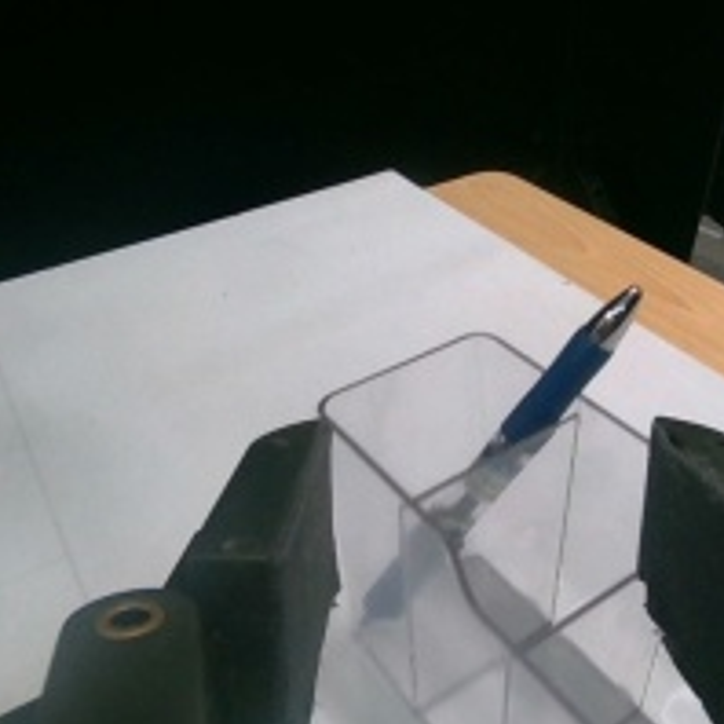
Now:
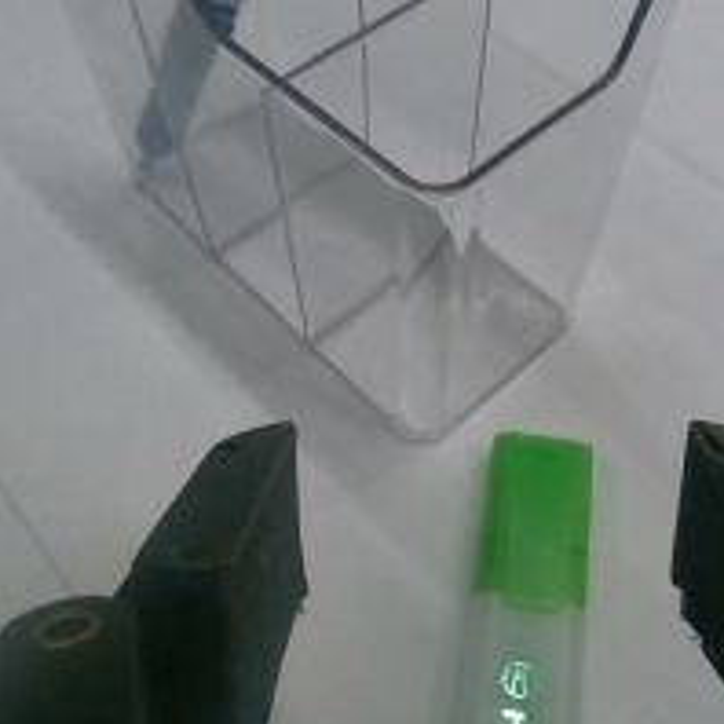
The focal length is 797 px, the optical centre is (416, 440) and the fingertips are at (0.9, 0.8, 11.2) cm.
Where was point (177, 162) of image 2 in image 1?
[403, 629]
